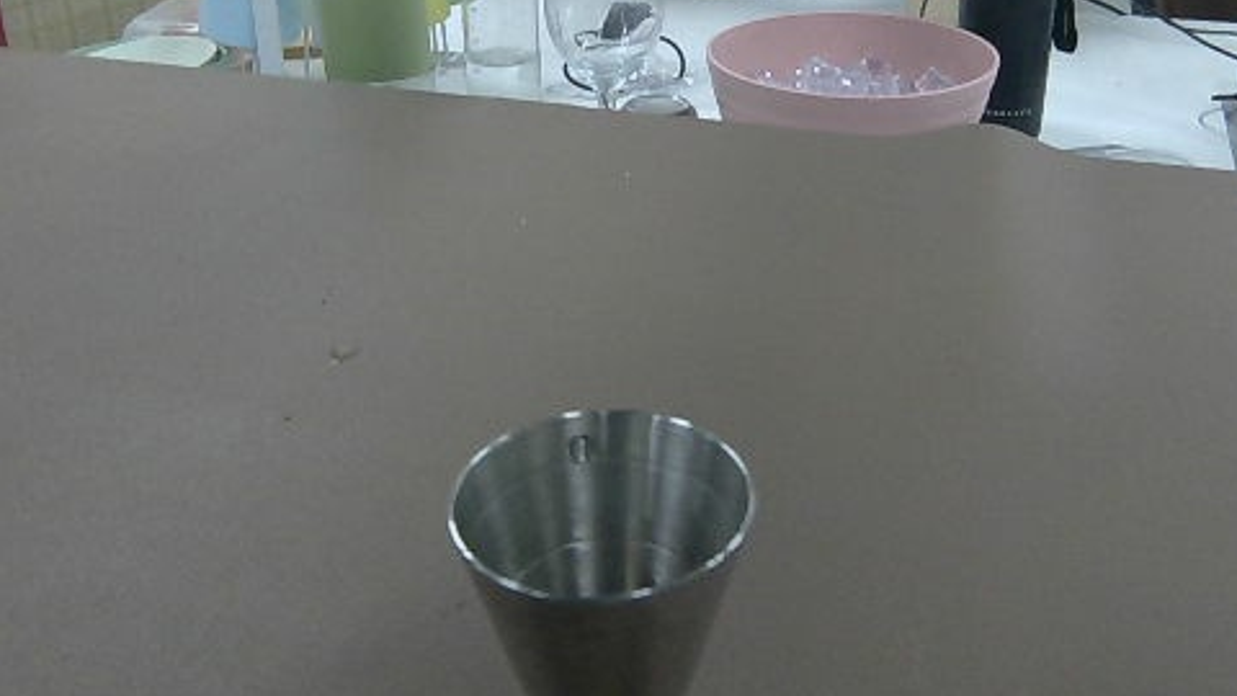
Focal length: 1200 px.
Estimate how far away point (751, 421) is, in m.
0.404
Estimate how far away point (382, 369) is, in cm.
43.3
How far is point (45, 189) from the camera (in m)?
0.581
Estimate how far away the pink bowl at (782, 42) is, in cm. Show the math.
True size ≈ 19.3 cm
Edges: (712, 73), (993, 73)
Size in pixels = 993 - 712 = 281 px
Distance = focal length * true size / size in pixels = 1200 * 19.3 / 281 = 82.4 cm
